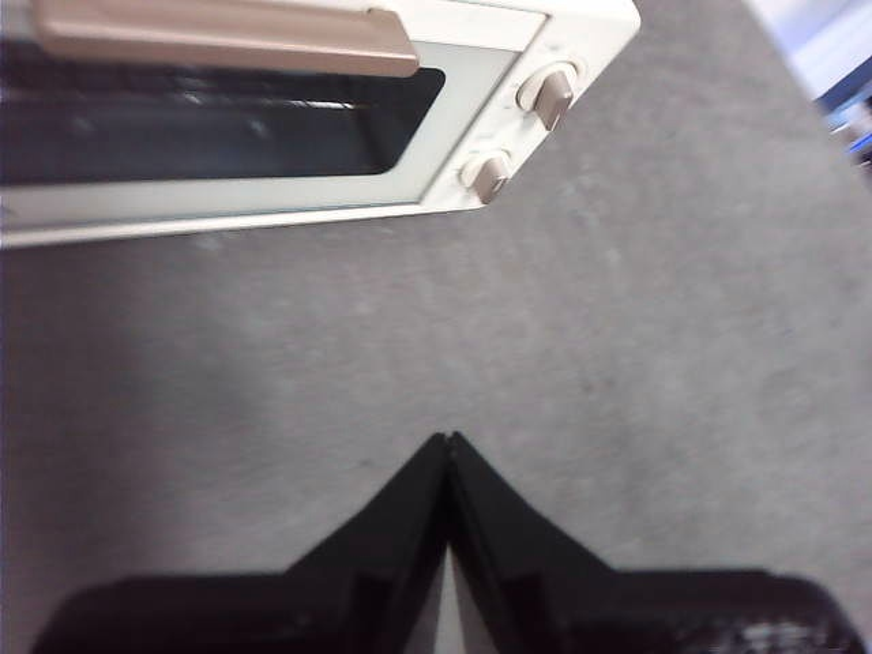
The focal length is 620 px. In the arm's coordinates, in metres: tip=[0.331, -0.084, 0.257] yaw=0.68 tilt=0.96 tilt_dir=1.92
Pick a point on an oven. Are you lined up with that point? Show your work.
Oven: pixel (274, 123)
Spot straight below the gripper: (247, 610)
Offset right in the picture ≈ -0.039 m (as if seen from straight overhead; perspective puts the point's pixel right of the landing spot)
Offset up in the picture ≈ 0.212 m
Picture right, in the arm's axes = (cos(yaw), sin(yaw)) = (cos(0.68), sin(0.68)) = (0.778, 0.629)
Picture up, in the arm's axes = (-sin(yaw), cos(yaw)) = (-0.629, 0.778)
Move = offset right × picture right + offset up × picture up = -0.039 × (0.778, 0.629) + 0.212 × (-0.629, 0.778) = (-0.164, 0.140) m
Target = tip + move = (0.331, -0.084) + (-0.164, 0.140) = (0.167, 0.056) m
Distance to move = √((-0.164)² + 0.140²) = 0.216 m
Lined up (within 0.02 m)? 0.216 ≥ 0.02, so no
